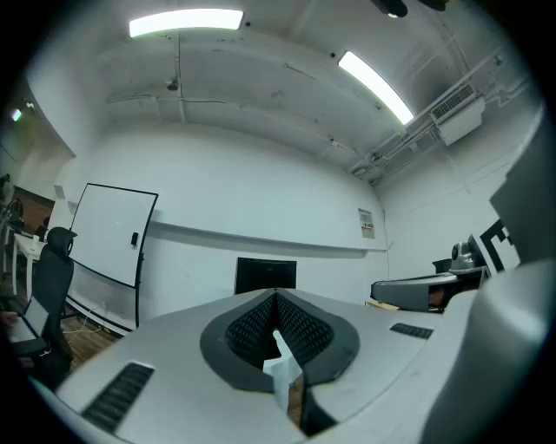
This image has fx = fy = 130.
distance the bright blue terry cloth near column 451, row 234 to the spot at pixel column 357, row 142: Bright blue terry cloth not found
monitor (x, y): column 265, row 275
